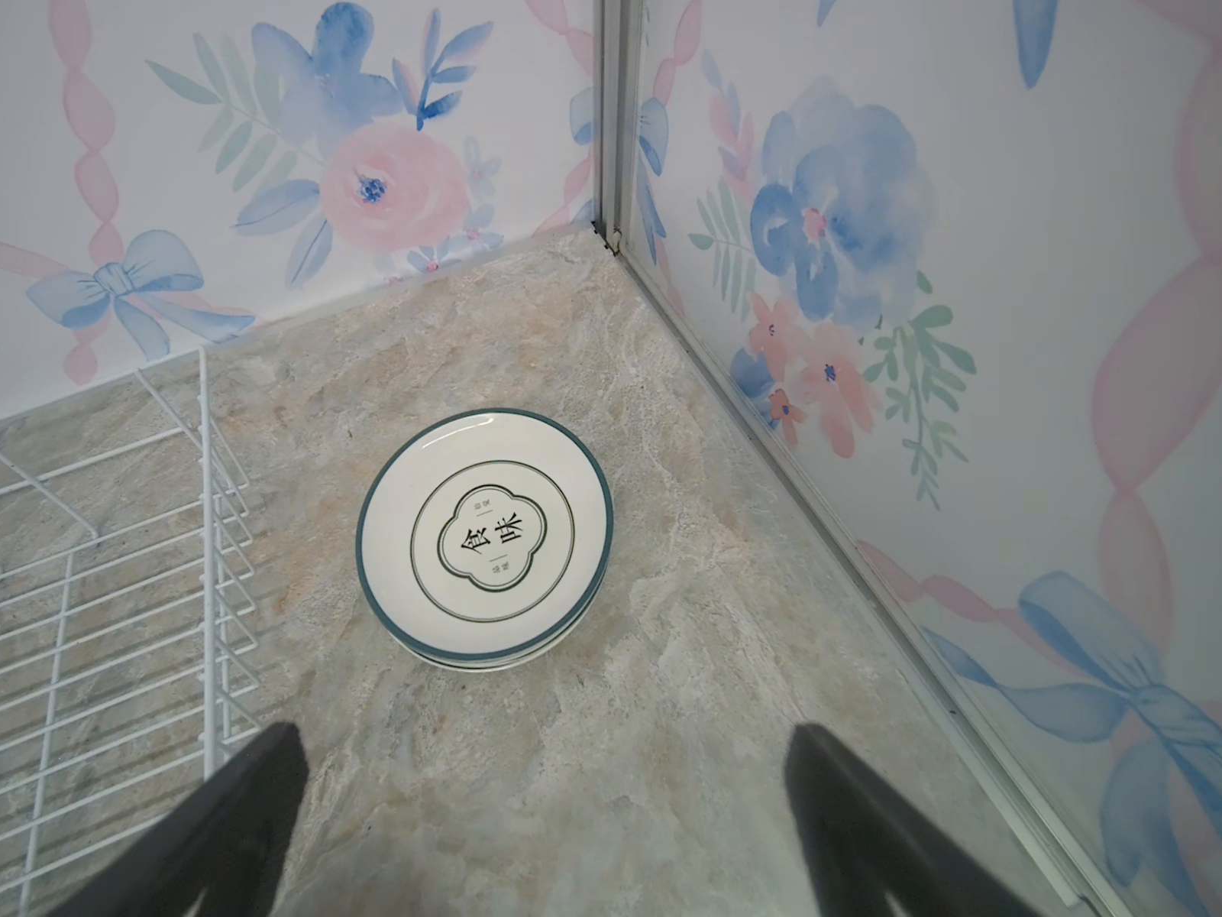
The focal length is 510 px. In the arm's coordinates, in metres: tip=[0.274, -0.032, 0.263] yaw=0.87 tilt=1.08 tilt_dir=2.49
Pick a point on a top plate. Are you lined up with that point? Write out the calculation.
Top plate: pixel (484, 536)
Spot straight below the gripper: (577, 813)
Error right in the image ≈ -0.059 m
Error up in the image ≈ 0.154 m
Image right, in the arm's axes = (cos(yaw), sin(yaw)) = (cos(0.87), sin(0.87)) = (0.645, 0.764)
Image up, in the arm's axes = (-sin(yaw), cos(yaw)) = (-0.764, 0.645)
Move = error right · image right + error up · image up = -0.059 · (0.645, 0.764) + 0.154 · (-0.764, 0.645) = (-0.156, 0.054) m
New position = tip + move = (0.274, -0.032) + (-0.156, 0.054) = (0.118, 0.022) m
Length of the move = √((-0.156)² + 0.054²) = 0.165 m
Lined up (within 0.02 m)? 0.165 ≥ 0.02, so no
